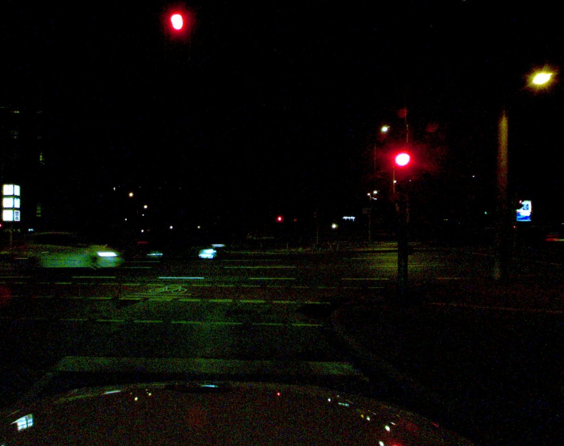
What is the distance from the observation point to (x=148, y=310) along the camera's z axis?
24.5ft

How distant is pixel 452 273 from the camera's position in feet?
50.7

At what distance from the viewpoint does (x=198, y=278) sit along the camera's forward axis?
1301 cm

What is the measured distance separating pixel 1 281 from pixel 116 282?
12.6 ft

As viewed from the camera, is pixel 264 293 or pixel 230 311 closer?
pixel 230 311

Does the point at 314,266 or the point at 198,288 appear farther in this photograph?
the point at 314,266

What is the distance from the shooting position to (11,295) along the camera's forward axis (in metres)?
8.43

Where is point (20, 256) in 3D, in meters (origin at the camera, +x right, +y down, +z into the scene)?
(-10.02, 1.31, 13.85)

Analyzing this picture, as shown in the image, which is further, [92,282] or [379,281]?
[379,281]

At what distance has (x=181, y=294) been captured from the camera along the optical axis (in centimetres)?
952

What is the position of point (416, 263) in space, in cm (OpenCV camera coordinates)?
(541, 169, 1885)

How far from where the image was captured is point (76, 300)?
8254 millimetres

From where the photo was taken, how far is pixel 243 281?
12595mm

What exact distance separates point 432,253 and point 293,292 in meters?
14.6

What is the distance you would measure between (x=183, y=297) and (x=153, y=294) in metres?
0.88

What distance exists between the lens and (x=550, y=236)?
21212 millimetres

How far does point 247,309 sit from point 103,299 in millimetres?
3341

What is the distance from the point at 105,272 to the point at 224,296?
687cm

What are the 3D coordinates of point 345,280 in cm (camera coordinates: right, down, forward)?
(184, 178, 1335)

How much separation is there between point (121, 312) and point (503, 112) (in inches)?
460

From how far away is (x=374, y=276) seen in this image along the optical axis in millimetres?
14704

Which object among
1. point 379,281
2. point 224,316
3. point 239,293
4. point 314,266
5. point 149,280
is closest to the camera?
point 224,316

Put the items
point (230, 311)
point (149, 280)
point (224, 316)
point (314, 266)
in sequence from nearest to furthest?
point (224, 316), point (230, 311), point (149, 280), point (314, 266)
